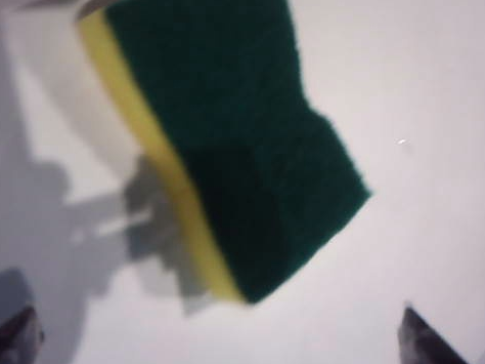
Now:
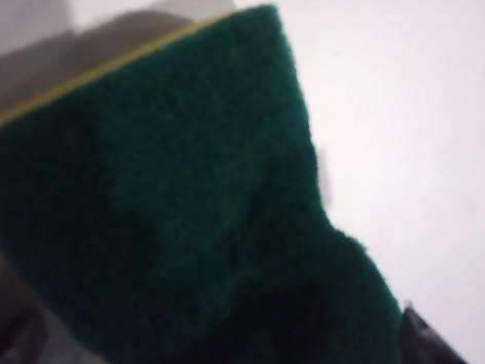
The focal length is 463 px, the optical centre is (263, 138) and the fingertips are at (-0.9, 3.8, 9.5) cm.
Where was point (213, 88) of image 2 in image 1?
out of view
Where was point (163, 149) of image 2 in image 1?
[214, 28]
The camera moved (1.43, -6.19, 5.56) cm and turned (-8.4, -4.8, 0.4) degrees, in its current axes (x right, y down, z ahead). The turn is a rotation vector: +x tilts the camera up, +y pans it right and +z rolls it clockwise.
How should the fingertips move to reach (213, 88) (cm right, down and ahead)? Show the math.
Match in image 1: out of view, so can't triangulate
Depth by eye ≈ 10.7 cm
Right of the camera = (x − centre x) × depth / focal length = (213 − 263) × 10.7 / 463 = -1.2 cm
Down from the camera = (y − centre y) × depth / focal length = (88 − 138) × 10.7 / 463 = -1.2 cm
Offset = (right, down, depth) − fingertips = (-1.2, -1.2, 10.7) − (-0.9, 3.8, 9.5) = (-0.3, -5.0, 1.2) cm
Between the fingers? no
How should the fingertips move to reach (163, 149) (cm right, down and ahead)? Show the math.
Match in image 1: (214, 28)
Lens distortion: small
With the camera's turn undone = (214, 28) rotated by (8.4, 4.8, -0.4) degrees = (251, -46)
Disparity in y = -46 − 149 = -195 px
Pixels from centre = -46 − 138 = -184 px
Depth = (focal length × move down − pixels from centre × move ahead) / disparity = (463 × (-6.19) − (-184) × 5.56) / (-195) = (-2865.97 − (-1023.04)) / (-195) = -1842.93 / (-195) = 9.5 cm
Right of the camera = (x − centre x) × depth / focal length = (163 − 263) × 9.5 / 463 = -2.1 cm
Down from the camera = (y − centre y) × depth / focal length = (149 − 138) × 9.5 / 463 = 0.2 cm
Offset = (right, down, depth) − fingertips = (-2.1, 0.2, 9.5) − (-0.9, 3.8, 9.5) = (-1.2, -3.6, 0.0) cm
Between the fingers? no
